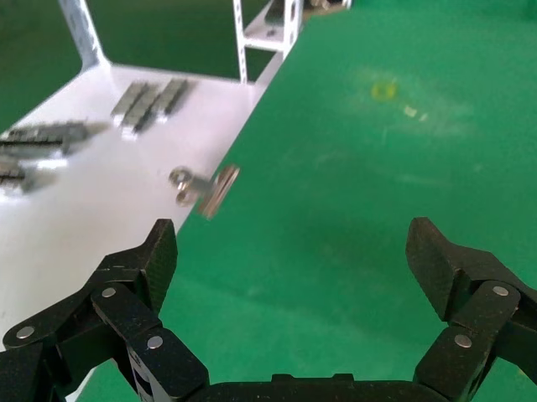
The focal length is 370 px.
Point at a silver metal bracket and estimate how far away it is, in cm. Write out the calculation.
Pixel: (196, 186)
Opposite edges: (175, 169), (226, 194)
Apparent size = sqrt((226 - 175)**2 + (194 - 169)**2) = 57 px
Actual size ~ 5.7 cm
Depth = focal length * actual size / apparent size = 370 * 5.7 / 57 = 37.0 cm
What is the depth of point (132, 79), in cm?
73.7
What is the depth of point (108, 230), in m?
0.472
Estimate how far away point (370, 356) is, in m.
0.255
